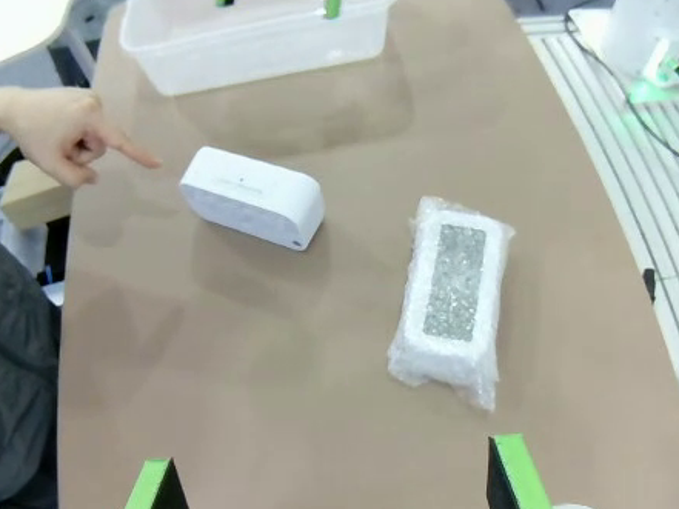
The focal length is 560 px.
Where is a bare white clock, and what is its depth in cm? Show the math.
Pixel: (250, 197)
Edge pixels: (184, 174), (321, 219)
Span in the image = sqrt((321 - 184)^2 + (219 - 174)^2) = 144 px
Actual span ≈ 14.1 cm
Distance = focal length * actual span / span in the image = 560 * 14.1 / 144 = 54.8 cm
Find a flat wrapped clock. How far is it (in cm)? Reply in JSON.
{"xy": [450, 289], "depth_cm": 45.8}
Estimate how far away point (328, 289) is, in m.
0.532
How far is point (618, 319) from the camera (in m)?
0.489
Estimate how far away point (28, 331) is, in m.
0.597
